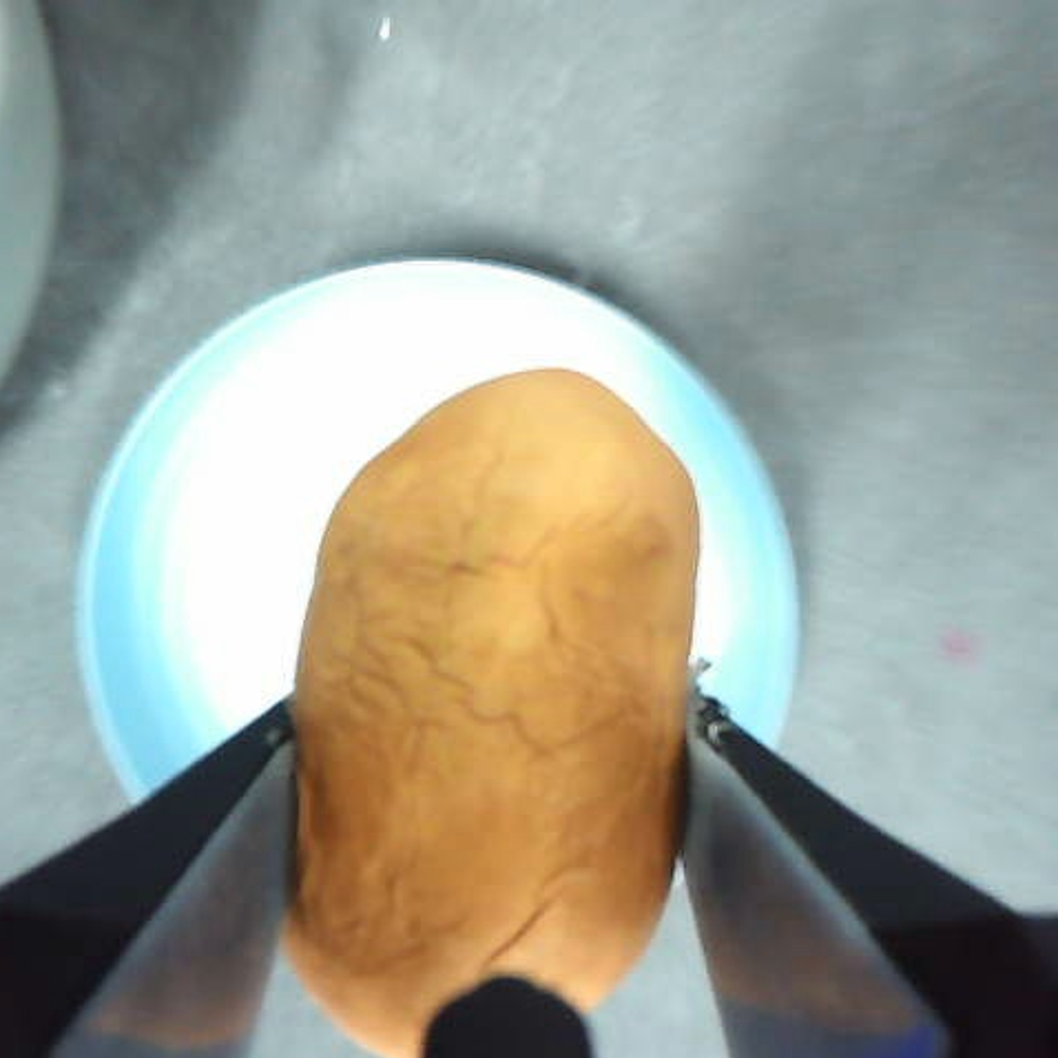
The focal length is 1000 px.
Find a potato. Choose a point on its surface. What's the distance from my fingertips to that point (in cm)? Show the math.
Where the fingertips would meet: at (490, 720), depth ≈ 13.4 cm
Potato: at (490, 702), depth ≈ 10.4 cm
Ahead = object depth - fingertip depth = 10.4 - 13.4 = -3.0 cm
Right of the fingertips ≈ 0.0 cm
Down from the fingertips ≈ -0.8 cm
Distance = √(ahead² + right² + down²) = √((-3.0)² + 0.0² + (-0.8)²) = 3.1 cm
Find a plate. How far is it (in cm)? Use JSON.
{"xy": [235, 463], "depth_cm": 29.3}
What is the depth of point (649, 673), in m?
0.112
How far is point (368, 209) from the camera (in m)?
0.293
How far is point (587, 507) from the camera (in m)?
0.111
